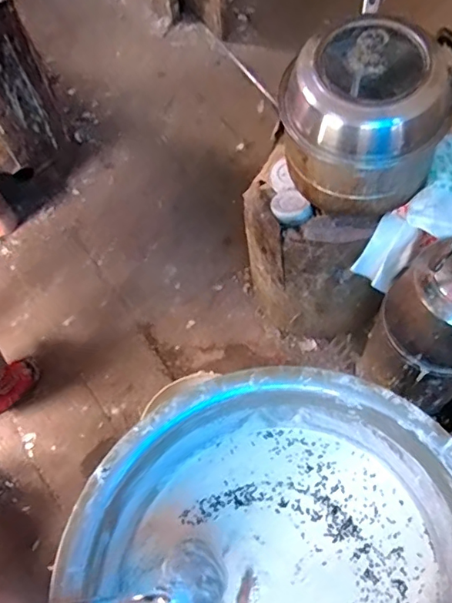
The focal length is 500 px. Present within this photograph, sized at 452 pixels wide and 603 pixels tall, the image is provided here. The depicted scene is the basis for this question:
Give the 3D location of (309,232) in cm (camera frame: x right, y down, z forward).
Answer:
(16.1, -12.6, 96.4)

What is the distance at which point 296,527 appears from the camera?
2.118ft

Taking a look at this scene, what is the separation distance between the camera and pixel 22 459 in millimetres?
1240

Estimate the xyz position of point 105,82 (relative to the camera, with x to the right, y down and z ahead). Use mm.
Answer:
(-400, -728, 1878)

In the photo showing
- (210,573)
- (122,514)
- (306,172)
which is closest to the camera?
(210,573)

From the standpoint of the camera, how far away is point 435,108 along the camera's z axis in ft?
2.664

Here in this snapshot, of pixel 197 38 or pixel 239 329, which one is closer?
pixel 239 329

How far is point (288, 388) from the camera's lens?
2.099ft

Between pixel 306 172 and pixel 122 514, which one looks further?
pixel 306 172

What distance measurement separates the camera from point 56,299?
1.474 meters

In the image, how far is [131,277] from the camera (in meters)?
1.486

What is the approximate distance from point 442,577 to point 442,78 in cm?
73.8

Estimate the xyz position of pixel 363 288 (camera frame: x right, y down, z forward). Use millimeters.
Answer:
(307, -26, 1110)

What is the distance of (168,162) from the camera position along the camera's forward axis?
170.7 centimetres

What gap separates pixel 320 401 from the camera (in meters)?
0.649

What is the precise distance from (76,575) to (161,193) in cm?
127.1

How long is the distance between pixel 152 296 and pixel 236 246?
28.6 centimetres

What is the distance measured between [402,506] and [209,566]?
28.9cm

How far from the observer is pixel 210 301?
1.435 m

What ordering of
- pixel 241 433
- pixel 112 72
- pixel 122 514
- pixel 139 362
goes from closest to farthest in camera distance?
1. pixel 122 514
2. pixel 241 433
3. pixel 139 362
4. pixel 112 72

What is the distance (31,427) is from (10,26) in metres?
0.931

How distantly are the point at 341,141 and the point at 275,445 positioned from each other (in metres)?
0.504

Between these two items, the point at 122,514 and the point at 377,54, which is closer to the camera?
the point at 122,514
